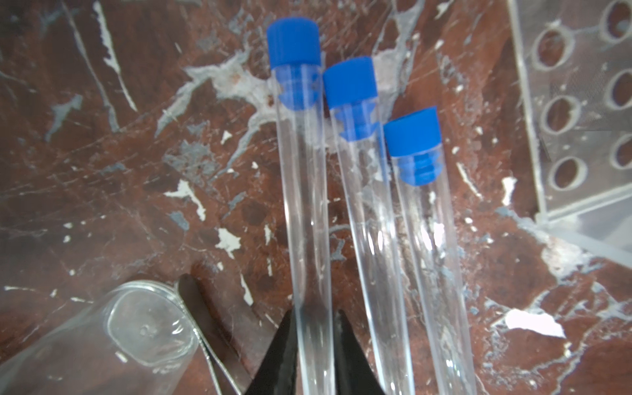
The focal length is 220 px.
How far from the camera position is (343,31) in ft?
0.234

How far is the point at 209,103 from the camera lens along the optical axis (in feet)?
0.254

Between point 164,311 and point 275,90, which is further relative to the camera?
point 164,311

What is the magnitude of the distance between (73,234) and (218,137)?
0.073 meters

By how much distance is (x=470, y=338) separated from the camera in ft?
0.317

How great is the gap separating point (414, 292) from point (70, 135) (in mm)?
145

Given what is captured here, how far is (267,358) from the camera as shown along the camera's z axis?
68 mm

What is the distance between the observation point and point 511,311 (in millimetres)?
93

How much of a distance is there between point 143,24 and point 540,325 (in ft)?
0.610

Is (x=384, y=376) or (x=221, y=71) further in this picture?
(x=384, y=376)

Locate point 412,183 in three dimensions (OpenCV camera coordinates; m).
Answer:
(0.034, -0.004, 0.078)

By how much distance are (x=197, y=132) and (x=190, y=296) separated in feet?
0.201

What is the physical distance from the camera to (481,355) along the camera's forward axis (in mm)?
98

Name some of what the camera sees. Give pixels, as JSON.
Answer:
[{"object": "clear jar", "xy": [102, 341]}, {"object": "outermost tube", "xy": [304, 205]}]

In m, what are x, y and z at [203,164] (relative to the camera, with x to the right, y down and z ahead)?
(-0.041, -0.011, 0.082)

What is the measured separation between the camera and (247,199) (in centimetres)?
8.5

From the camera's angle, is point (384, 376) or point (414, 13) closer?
point (414, 13)

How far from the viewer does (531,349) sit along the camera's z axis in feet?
0.319
